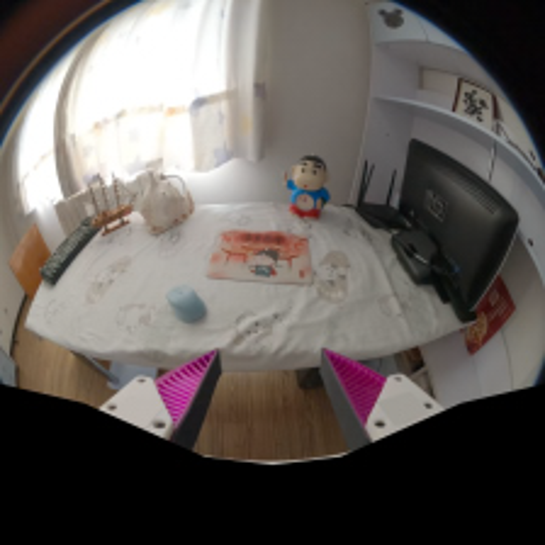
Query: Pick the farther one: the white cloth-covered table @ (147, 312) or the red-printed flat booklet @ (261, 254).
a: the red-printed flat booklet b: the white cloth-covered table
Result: a
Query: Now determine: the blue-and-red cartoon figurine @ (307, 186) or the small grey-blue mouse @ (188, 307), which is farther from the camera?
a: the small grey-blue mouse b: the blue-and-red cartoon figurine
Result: b
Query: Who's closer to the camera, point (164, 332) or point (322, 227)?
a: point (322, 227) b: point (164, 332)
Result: b
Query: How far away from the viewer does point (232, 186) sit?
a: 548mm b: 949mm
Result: b
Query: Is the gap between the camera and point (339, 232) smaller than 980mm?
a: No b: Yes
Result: b
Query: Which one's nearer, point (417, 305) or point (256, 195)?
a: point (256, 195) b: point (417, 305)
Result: b
